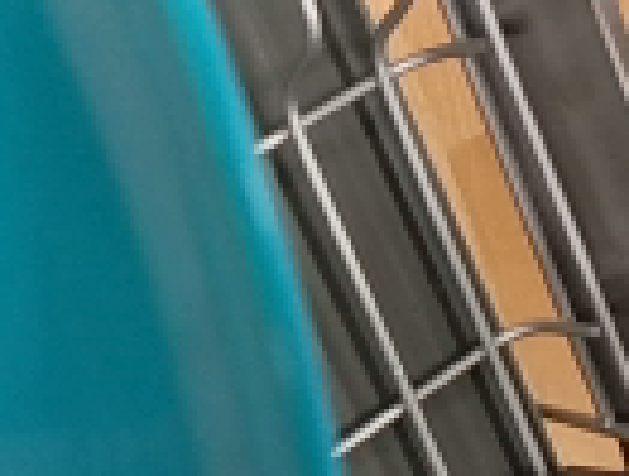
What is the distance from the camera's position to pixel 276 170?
15.53 inches

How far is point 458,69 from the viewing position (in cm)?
42.6

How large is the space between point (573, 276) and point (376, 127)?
68mm

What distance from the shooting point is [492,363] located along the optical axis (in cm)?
42.8

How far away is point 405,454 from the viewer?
1.352 feet

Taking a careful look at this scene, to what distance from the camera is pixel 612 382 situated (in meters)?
0.415

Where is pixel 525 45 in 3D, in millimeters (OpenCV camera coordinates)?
(54, -49, 378)

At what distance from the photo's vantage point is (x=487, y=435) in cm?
42.7

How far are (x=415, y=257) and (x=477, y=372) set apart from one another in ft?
0.129

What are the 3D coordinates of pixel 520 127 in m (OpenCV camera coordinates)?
(0.055, -0.029, 0.394)

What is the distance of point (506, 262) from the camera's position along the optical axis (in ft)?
1.428

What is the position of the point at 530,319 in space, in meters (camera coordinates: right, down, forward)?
(0.064, 0.024, 0.439)

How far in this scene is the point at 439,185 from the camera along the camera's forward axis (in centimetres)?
42.2

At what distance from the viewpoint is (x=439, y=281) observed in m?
0.422
